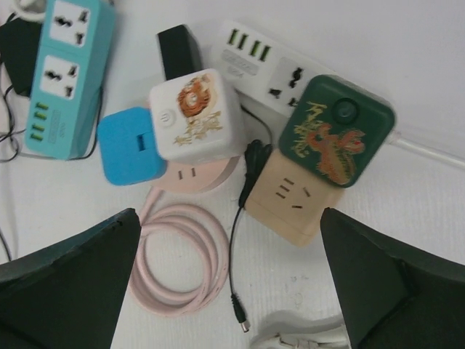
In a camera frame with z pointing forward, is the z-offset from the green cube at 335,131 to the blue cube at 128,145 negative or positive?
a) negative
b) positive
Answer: b
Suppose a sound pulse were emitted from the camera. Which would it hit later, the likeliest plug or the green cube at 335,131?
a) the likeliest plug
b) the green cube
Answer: a
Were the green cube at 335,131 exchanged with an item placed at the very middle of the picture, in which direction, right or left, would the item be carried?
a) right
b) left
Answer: a
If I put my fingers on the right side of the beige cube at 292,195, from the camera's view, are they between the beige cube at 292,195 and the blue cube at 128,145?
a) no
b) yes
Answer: a
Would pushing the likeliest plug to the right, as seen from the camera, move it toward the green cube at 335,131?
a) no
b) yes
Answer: b
